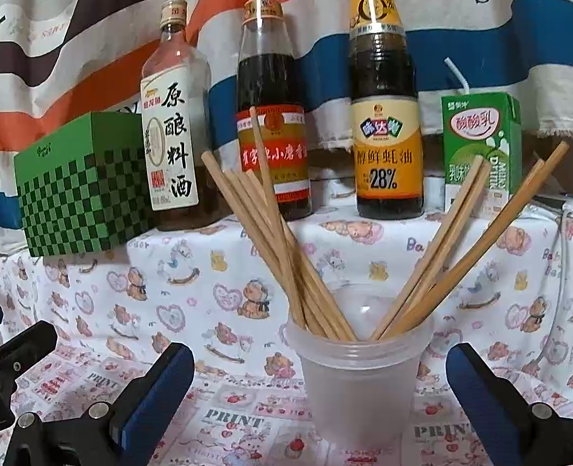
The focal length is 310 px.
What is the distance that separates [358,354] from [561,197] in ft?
0.847

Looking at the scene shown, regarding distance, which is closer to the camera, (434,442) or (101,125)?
(434,442)

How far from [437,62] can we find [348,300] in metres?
0.239

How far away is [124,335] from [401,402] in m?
0.300

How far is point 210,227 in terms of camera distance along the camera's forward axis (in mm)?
283

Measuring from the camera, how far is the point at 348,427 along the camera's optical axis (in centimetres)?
17.1

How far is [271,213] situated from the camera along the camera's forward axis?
21.6cm

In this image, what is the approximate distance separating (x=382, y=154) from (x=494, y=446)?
0.209 m

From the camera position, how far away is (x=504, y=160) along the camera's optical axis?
0.616ft

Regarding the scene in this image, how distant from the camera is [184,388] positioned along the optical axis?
91 mm

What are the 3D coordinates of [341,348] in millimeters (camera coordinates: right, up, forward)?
(28, -61, 151)

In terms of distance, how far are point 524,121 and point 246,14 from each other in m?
0.274

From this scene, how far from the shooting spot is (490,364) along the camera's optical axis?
0.226m

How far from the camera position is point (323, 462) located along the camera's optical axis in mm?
167

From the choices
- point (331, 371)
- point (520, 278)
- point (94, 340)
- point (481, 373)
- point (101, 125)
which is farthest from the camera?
point (94, 340)

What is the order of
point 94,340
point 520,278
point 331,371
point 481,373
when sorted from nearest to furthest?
point 481,373 < point 331,371 < point 520,278 < point 94,340

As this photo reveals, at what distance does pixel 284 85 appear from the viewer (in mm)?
246

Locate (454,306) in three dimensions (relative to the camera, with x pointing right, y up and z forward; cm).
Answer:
(13.9, -6.0, 22.1)

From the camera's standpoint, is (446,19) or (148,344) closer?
(446,19)

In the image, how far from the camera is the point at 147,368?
0.299 meters

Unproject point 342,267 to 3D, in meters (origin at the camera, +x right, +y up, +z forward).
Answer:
(0.044, -0.027, 0.235)

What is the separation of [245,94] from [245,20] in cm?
8.2

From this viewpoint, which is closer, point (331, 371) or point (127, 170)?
point (331, 371)
